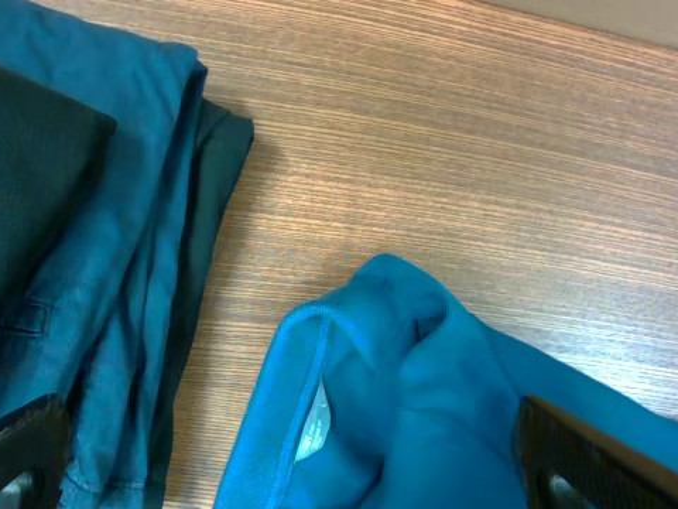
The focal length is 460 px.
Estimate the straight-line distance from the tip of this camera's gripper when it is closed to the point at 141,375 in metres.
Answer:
0.135

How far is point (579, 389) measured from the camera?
0.294 metres

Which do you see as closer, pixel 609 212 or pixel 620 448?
pixel 620 448

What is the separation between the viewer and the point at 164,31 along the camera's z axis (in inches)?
11.03

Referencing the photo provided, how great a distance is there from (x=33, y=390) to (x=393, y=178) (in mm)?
230

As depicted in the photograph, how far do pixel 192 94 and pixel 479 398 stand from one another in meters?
0.228

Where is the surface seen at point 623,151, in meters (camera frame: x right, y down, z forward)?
(0.200, -0.072, 0.342)

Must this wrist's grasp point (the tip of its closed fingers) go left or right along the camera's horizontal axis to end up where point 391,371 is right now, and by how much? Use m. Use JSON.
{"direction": "right", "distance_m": 0.040}

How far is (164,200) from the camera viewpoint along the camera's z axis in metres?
0.213

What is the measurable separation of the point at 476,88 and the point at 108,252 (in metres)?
0.261

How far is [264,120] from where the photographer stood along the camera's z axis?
28.8cm

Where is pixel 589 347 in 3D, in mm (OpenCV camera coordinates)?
(166, 62, 321)

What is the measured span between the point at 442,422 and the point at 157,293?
172 mm

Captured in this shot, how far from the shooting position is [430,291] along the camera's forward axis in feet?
0.890

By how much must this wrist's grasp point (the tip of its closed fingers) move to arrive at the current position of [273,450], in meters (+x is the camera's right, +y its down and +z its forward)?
(-0.027, 0.076, 0.161)

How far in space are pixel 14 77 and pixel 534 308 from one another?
31.1 centimetres

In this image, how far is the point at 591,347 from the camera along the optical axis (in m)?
0.321

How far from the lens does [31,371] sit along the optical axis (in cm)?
17.2

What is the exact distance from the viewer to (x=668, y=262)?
0.341 metres

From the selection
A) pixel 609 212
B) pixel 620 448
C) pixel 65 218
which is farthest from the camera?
pixel 609 212

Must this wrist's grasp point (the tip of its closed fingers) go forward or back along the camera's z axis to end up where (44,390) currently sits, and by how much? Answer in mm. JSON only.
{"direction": "forward", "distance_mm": 76}

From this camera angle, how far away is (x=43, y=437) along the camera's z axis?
0.080 meters

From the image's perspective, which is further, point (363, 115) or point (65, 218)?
point (363, 115)

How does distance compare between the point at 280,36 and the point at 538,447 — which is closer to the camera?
the point at 538,447

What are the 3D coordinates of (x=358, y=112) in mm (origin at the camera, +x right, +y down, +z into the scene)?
(12, -93, 302)

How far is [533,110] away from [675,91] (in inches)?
4.54

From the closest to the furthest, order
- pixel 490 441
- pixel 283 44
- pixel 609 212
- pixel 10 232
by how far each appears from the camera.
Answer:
pixel 10 232
pixel 490 441
pixel 283 44
pixel 609 212
